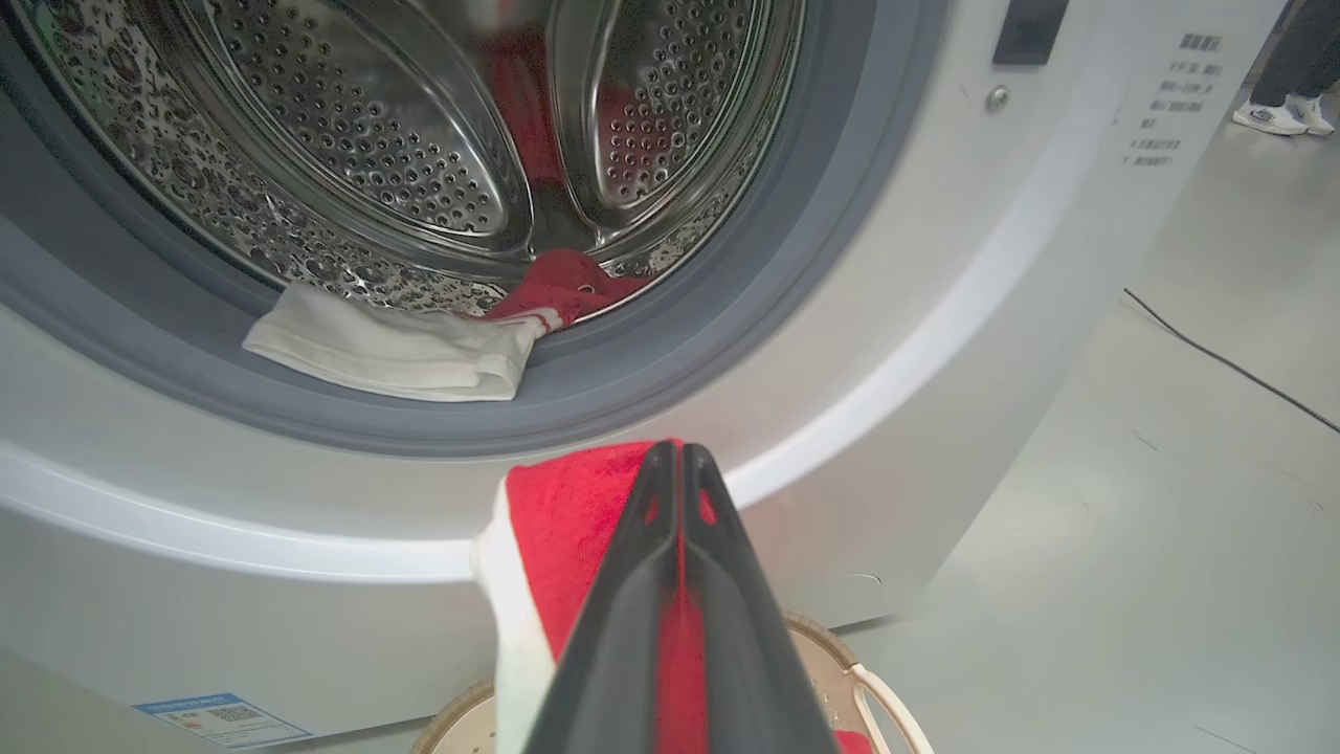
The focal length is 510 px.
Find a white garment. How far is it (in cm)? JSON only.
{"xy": [440, 357], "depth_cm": 22.6}
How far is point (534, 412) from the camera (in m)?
0.247
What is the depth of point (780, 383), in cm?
25.2
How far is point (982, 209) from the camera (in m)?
0.199
